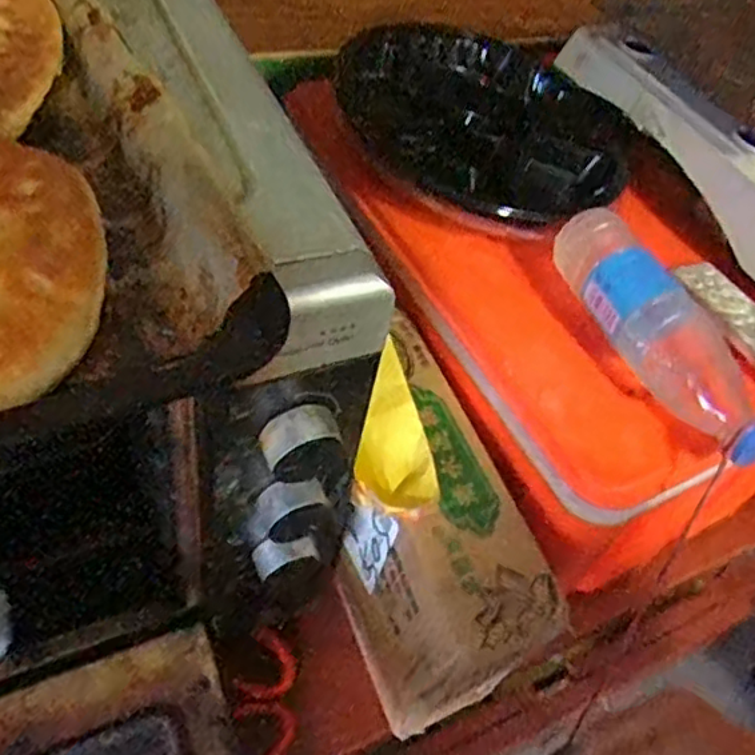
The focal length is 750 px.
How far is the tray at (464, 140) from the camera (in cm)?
72.8
